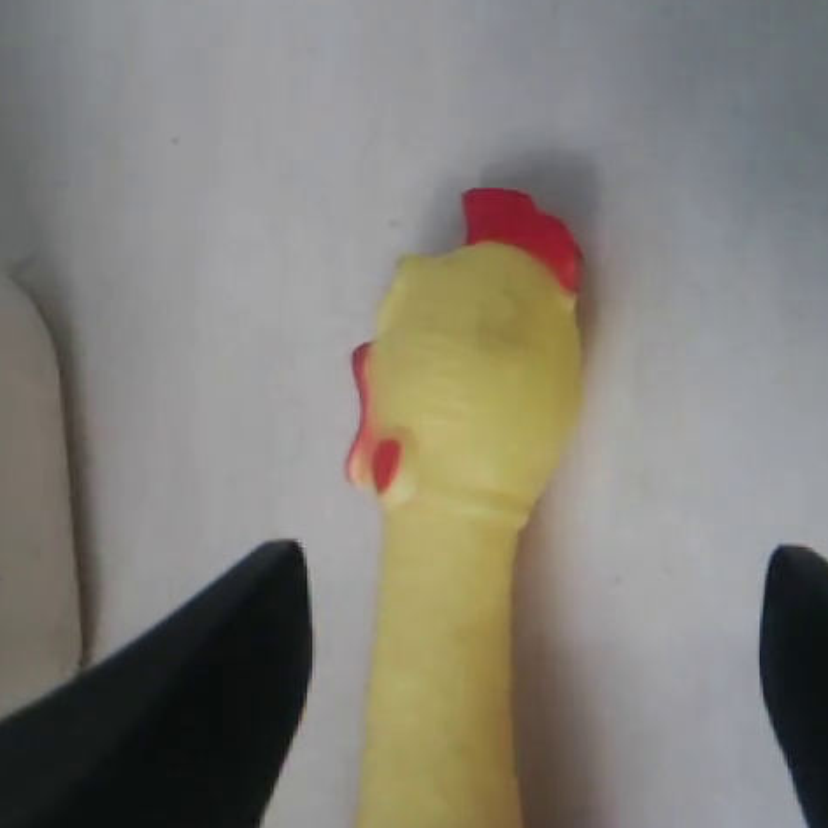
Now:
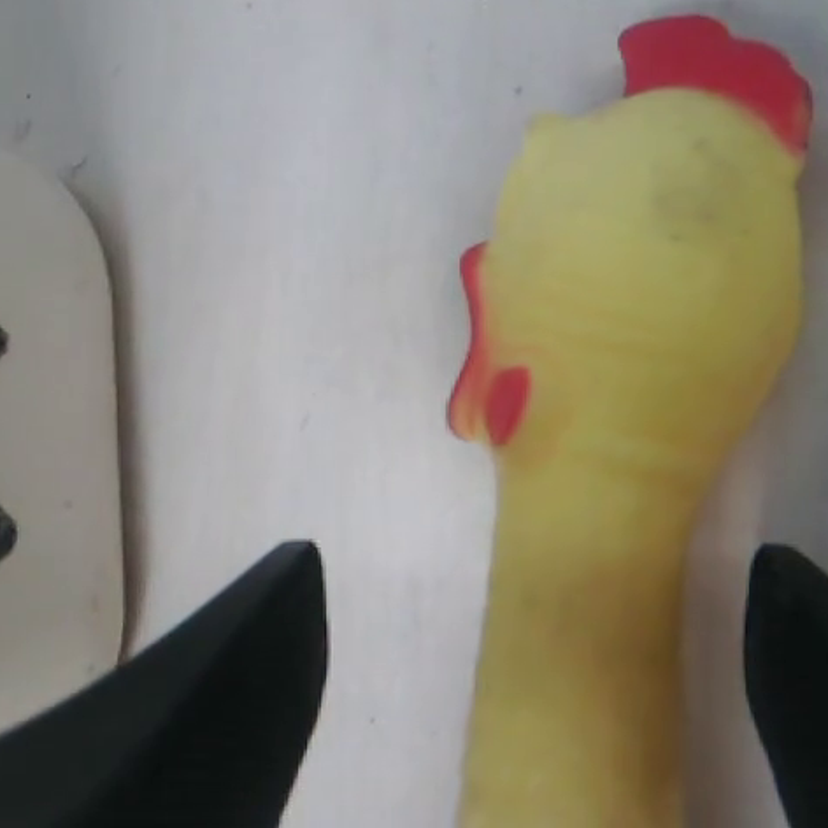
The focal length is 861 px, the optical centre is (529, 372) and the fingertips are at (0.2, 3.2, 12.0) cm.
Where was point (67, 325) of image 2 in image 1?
[26, 402]
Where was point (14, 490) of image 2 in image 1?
out of view
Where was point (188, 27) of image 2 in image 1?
[124, 154]
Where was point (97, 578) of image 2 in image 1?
[59, 611]
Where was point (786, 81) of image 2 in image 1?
[565, 246]
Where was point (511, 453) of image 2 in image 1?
[389, 497]
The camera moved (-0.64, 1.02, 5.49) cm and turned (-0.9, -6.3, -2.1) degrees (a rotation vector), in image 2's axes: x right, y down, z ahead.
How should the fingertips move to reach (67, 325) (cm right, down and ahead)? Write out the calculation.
Match in image 1: (26, 402)
Lens distortion: small
Without the rotation = (26, 402) rotated by (0.9, 6.3, 2.1) degrees = (145, 371)
Disparity in x = 145 - 67 = 78 px
Pixels from centre = 145 - 529 = -384 px
Depth = (focal length · move right - pixels from centre · move ahead) / disparity = (861 · (-0.64) - (-384) · 5.49) / 78 = (-551.04 - (-2108.16)) / 78 = 1557.12 / 78 = 20.0 cm
Right of the camera = (x - centre x) · depth / focal length = (67 - 529) · 20.0 / 861 = -10.7 cm
Down from the camera = (y - centre y) · depth / focal length = (325 - 372) · 20.0 / 861 = -1.1 cm
From the fingertips = (right, down, depth) - fingertips = (-10.7, -1.1, 20.0) - (0.2, 3.2, 12.0) = (-10.9, -4.3, 8.0) cm
Between the fingers? no
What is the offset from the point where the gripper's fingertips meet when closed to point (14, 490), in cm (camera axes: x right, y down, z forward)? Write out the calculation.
Match in image 1: out of view, so can't triangulate
Estimated depth ≈ 17.6 cm
Right of the camera = (x - centre x) · depth / focal length = (14 - 529) · 17.6 / 861 = -10.5 cm
Down from the camera = (y - centre y) · depth / focal length = (490 - 372) · 17.6 / 861 = 2.4 cm
From the fingertips = (right, down, depth) - fingertips = (-10.5, 2.4, 17.6) - (0.2, 3.2, 12.0) = (-10.7, -0.8, 5.6) cm
Between the fingers? no
